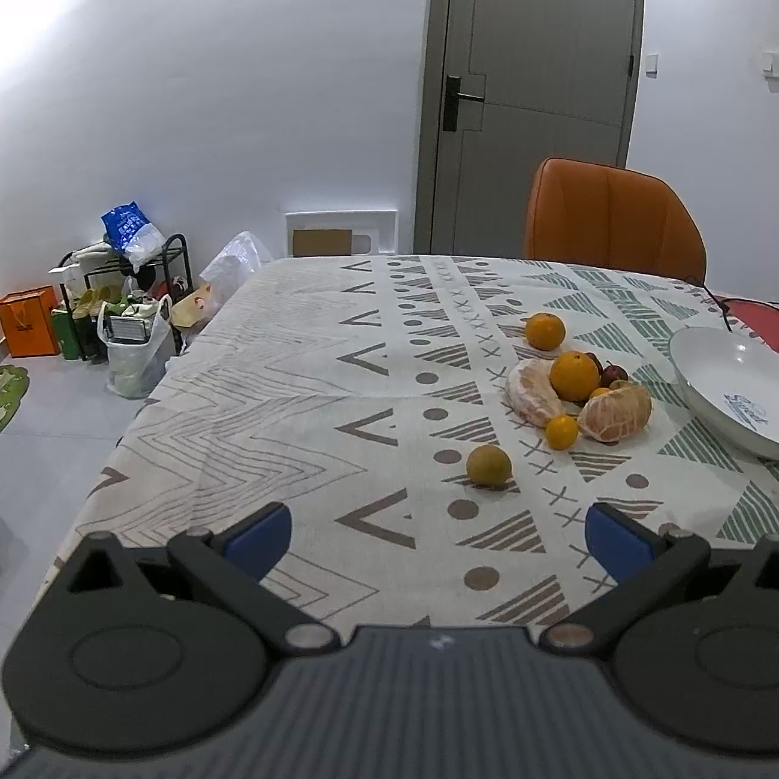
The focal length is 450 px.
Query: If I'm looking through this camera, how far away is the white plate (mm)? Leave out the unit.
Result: 395
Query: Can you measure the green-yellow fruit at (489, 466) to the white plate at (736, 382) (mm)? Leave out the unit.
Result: 316
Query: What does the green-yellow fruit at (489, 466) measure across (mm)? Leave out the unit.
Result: 28
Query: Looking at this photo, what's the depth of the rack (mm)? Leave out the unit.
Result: 1574
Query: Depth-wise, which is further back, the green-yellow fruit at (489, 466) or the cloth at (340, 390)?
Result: cloth
